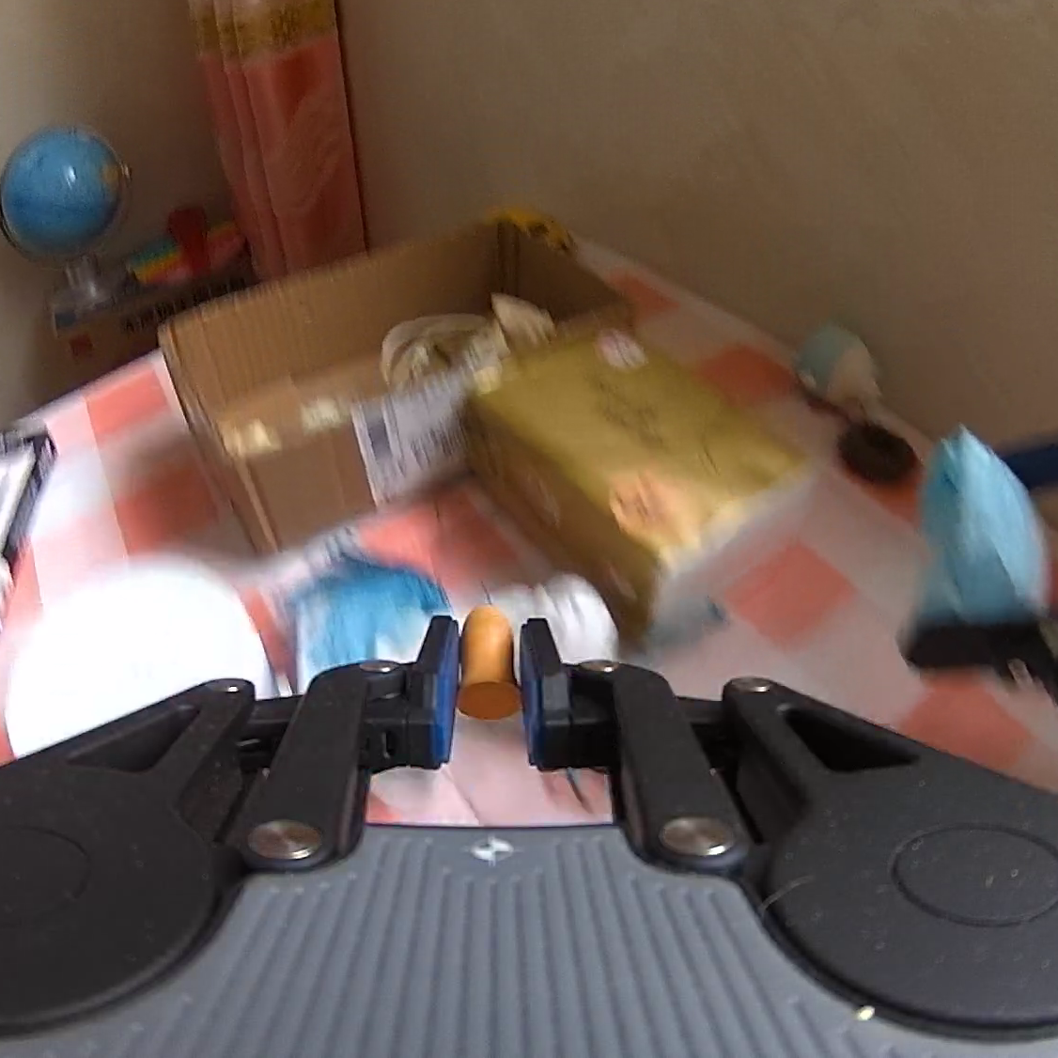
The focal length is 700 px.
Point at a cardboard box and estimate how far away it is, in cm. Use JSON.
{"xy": [647, 483], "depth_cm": 26.5}
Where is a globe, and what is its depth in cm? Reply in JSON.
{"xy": [63, 190], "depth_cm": 80.4}
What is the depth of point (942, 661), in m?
0.14
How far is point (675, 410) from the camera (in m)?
0.30
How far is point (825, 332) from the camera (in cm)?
37.4
